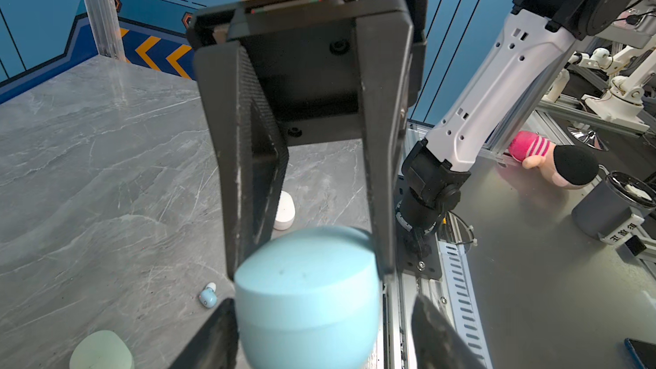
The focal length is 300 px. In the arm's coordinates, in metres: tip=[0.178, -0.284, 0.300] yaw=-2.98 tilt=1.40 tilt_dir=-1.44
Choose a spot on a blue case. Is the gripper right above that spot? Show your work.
Blue case: at (306, 310)
Spot straight below the gripper: (322, 314)
Gap right in the image ≈ -0.009 m
Gap up in the image ≈ -0.012 m
Image right, in the arm's axes = (cos(yaw), sin(yaw)) = (cos(-2.98), sin(-2.98)) = (-0.987, -0.161)
Image up, in the arm's axes = (-sin(yaw), cos(yaw)) = (0.161, -0.987)
Move = gap right · image right + gap up · image up = -0.009 · (-0.987, -0.161) + (-0.012) · (0.161, -0.987) = (0.007, 0.013) m
New position = tip + move = (0.178, -0.284) + (0.007, 0.013) = (0.185, -0.271) m
Length of the move = √(0.007² + 0.013²) = 0.015 m
Lined up (within 0.02 m)? 0.015 < 0.02, so yes
